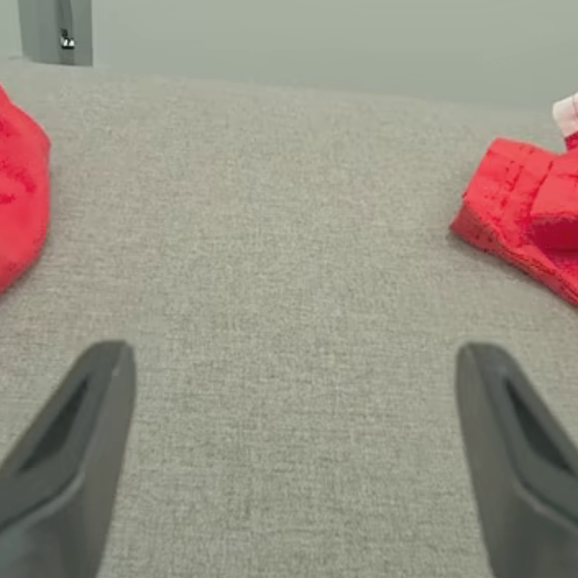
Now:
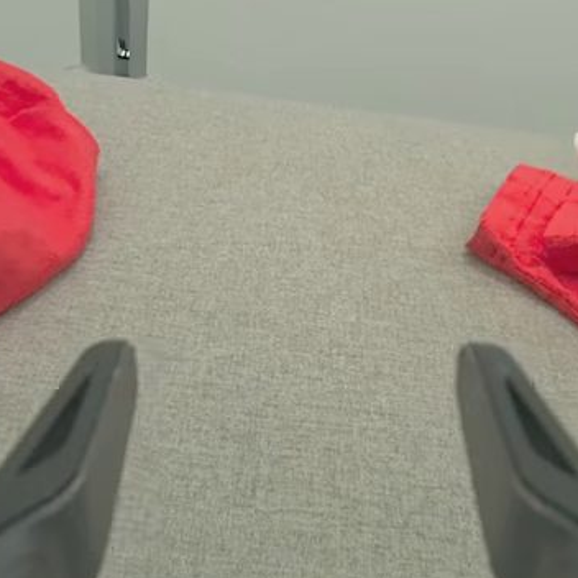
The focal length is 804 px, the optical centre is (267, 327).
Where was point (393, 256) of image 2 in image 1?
[374, 244]
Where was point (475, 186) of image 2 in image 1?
[451, 164]
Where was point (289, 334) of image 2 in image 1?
[272, 334]
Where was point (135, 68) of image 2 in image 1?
[81, 57]
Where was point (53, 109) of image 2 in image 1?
out of view
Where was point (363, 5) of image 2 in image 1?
out of view
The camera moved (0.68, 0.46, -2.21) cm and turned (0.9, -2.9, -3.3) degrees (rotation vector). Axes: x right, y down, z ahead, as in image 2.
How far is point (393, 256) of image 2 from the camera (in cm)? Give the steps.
In image 1: (374, 244)
Lens distortion: small
Without the rotation = (374, 244) rotated by (-0.9, 2.9, 3.3) degrees = (420, 264)
Shift in x = 420 - 393 = 27 px
Pixels from centre = 420 - 267 = 153 px
Depth = (focal length · move right - pixels from centre · move ahead) / shift = (804 · 0.68 - 153 · (-2.21)) / 27 = (546.72 - (-338.13)) / 27 = 884.85 / 27 = 32.8 cm
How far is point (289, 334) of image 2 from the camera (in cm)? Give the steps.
In image 1: (272, 334)
Lens distortion: small
Without the rotation = (272, 334) rotated by (-0.9, 2.9, 3.3) degrees = (312, 348)
Shift in x = 312 - 289 = 23 px
Pixels from centre = 312 - 267 = 45 px
Depth = (focal length · move right - pixels from centre · move ahead) / shift = (804 · 0.68 - 45 · (-2.21)) / 23 = (546.72 - (-99.45)) / 23 = 646.17 / 23 = 28.1 cm
